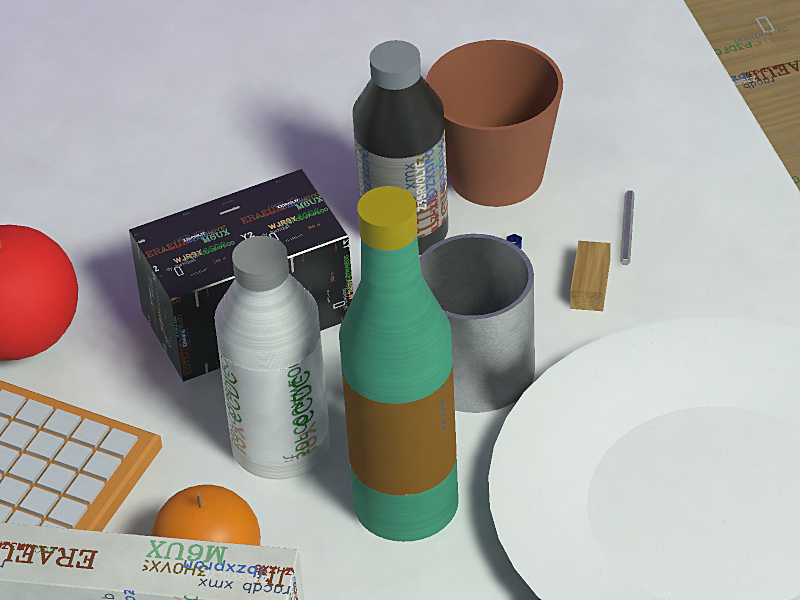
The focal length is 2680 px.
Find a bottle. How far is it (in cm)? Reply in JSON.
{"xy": [398, 380], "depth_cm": 141.3}
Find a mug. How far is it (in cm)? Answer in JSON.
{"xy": [487, 339], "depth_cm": 153.0}
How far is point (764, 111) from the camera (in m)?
3.060
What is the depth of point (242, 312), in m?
1.465
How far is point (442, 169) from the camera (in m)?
1.637
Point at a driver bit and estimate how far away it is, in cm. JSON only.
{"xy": [627, 227], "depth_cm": 167.0}
